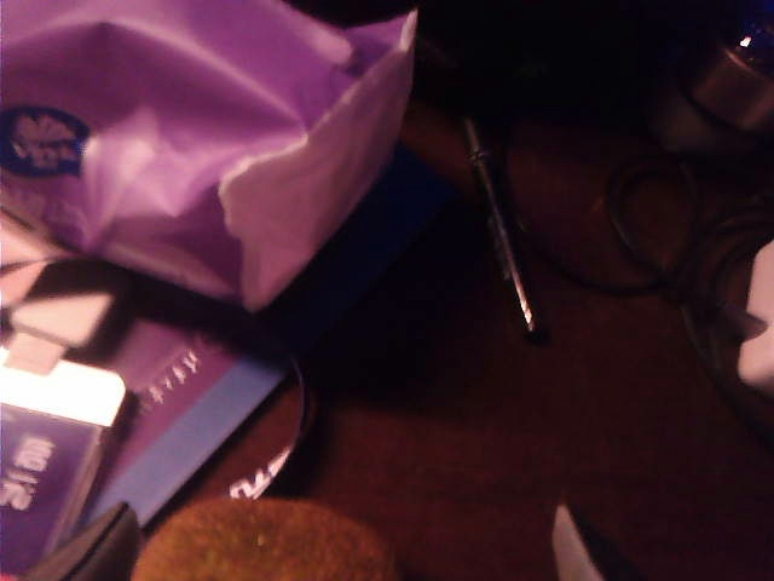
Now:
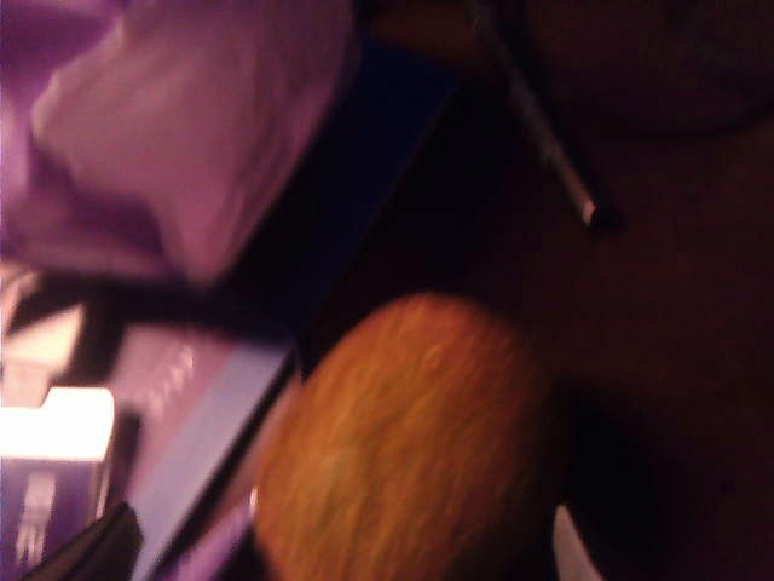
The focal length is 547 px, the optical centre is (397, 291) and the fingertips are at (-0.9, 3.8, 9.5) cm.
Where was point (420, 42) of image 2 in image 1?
[428, 157]
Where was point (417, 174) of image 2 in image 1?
[409, 258]
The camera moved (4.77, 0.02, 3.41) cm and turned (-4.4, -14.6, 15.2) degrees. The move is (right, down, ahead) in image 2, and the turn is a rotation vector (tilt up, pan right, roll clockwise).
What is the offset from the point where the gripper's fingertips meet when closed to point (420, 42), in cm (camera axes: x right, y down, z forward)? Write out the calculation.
Match in image 1: (428, 157)
Lens distortion: small
Without the rotation = (428, 157) rotated by (4.4, 14.6, -15.2) degrees = (528, 83)
Parallax in x = 528 - 420 = 108 px
Pixels from centre = 528 - 397 = 131 px
Depth = (focal length × move right - pixels from centre × move ahead) / parallax = (547 × 4.77 - 131 × 3.41) / 108 = (2609.19 - 446.71) / 108 = 2162.48 / 108 = 20.0 cm
Right of the camera = (x - centre x) × depth / focal length = (420 - 397) × 20.0 / 547 = 0.8 cm
Down from the camera = (y - centre y) × depth / focal length = (42 - 291) × 20.0 / 547 = -9.1 cm
From the fingertips = (right, down, depth) - fingertips = (0.8, -9.1, 20.0) - (-0.9, 3.8, 9.5) = (1.7, -12.9, 10.5) cm
Would closing now pinch that exact spot? no
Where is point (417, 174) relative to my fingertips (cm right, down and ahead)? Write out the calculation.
Match in image 1: (409, 258)
Lens distortion: small
Without the rotation = (409, 258) rotated by (4.4, 14.6, -15.2) degrees = (536, 193)
Parallax in x = 536 - 417 = 119 px
Pixels from centre = 536 - 397 = 139 px
Depth = (focal length × move right - pixels from centre × move ahead) / parallax = (547 × 4.77 - 139 × 3.41) / 119 = (2609.19 - 473.99) / 119 = 2135.2 / 119 = 17.9 cm
Right of the camera = (x - centre x) × depth / focal length = (417 - 397) × 17.9 / 547 = 0.7 cm
Down from the camera = (y - centre y) × depth / focal length = (174 - 291) × 17.9 / 547 = -3.8 cm
From the fingertips = (right, down, depth) - fingertips = (0.7, -3.8, 17.9) - (-0.9, 3.8, 9.5) = (1.6, -7.6, 8.4) cm
Would closing now pinch that exact spot? no
